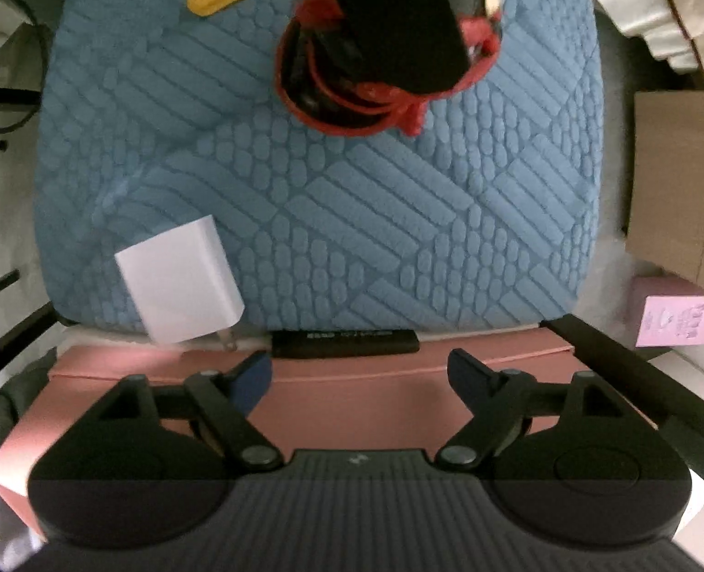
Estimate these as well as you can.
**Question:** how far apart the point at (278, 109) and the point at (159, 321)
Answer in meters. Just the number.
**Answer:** 0.158

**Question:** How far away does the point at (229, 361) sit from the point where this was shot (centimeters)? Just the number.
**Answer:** 22.5

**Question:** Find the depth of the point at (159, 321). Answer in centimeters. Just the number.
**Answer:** 19.6

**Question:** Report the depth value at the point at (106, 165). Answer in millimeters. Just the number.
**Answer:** 191

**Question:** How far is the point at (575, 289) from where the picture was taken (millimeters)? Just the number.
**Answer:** 267

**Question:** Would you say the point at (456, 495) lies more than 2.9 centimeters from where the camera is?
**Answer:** Yes

